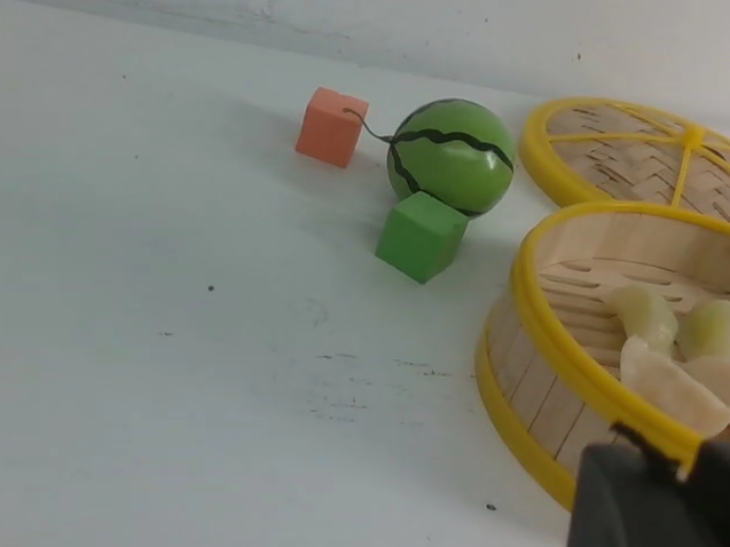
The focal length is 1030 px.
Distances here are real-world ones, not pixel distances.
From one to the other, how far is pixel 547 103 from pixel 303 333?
0.36 metres

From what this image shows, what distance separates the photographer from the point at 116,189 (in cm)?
58.8

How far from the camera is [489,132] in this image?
24.16 inches

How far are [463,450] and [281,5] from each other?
445mm

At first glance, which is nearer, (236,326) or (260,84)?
(236,326)

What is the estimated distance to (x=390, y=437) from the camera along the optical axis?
0.48m

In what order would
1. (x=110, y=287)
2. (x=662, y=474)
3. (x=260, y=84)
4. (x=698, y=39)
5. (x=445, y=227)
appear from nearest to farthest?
(x=662, y=474), (x=110, y=287), (x=445, y=227), (x=260, y=84), (x=698, y=39)

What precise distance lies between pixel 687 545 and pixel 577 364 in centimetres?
36.4

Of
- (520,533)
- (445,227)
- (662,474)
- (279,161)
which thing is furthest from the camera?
(279,161)

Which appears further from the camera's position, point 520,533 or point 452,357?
point 452,357

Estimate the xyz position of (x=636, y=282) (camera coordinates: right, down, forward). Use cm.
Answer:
(15.0, 0.5, 59.6)

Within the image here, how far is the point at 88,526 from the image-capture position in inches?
15.27

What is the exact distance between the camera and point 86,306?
49.4 centimetres

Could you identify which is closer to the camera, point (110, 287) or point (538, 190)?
point (110, 287)

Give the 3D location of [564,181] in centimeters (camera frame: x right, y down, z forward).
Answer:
(13.2, -6.2, 70.6)

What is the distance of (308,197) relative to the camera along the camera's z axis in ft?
2.11

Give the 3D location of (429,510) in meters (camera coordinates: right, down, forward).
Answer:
(0.027, 0.101, 0.448)

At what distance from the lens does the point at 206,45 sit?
79.6 centimetres

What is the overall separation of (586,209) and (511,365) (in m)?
0.12

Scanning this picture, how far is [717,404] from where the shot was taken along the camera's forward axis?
481 millimetres

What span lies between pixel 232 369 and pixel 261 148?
0.761 feet

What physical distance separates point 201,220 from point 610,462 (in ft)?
1.61

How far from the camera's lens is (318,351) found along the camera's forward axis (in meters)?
0.52
